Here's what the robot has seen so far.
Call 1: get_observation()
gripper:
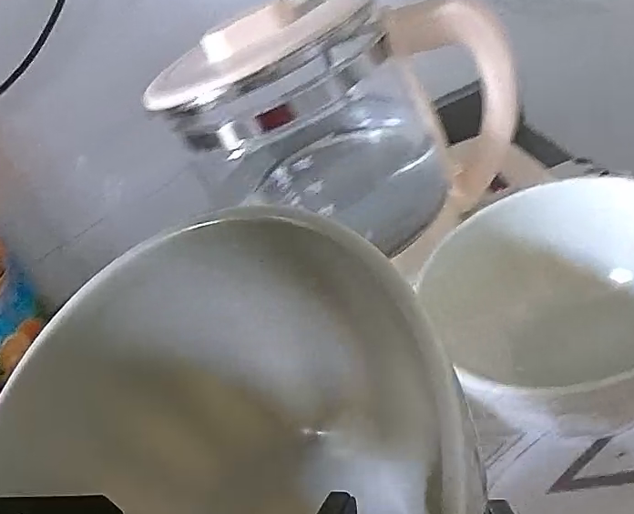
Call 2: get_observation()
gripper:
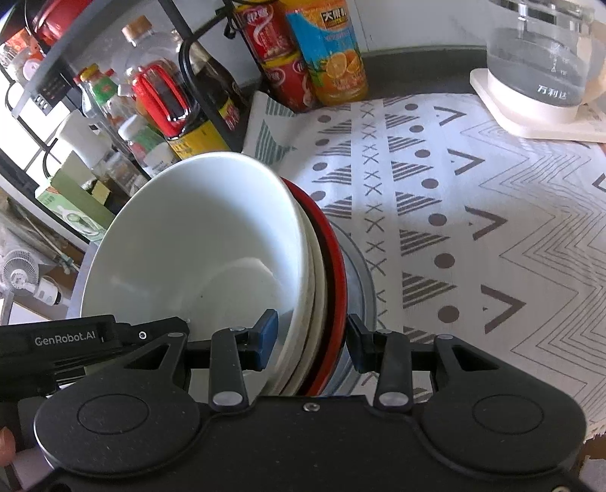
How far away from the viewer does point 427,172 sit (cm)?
27.9cm

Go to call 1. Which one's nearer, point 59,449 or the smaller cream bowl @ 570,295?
Point 59,449

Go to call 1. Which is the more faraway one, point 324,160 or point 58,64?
Point 58,64

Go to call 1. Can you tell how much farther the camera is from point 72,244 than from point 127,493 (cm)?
39.6cm

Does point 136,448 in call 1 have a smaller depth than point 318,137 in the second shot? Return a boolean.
True

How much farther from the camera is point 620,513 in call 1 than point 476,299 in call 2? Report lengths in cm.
6.7cm

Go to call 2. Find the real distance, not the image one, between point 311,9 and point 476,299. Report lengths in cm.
36.3cm

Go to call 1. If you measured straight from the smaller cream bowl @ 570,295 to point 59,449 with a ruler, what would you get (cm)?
29.5cm

